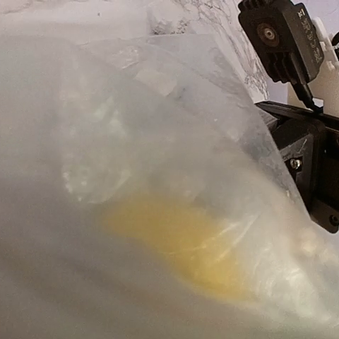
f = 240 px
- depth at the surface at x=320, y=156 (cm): 12
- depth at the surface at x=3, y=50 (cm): 7
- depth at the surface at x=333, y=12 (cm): 38
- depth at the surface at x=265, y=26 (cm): 10
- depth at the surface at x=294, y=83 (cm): 11
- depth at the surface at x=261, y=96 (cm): 43
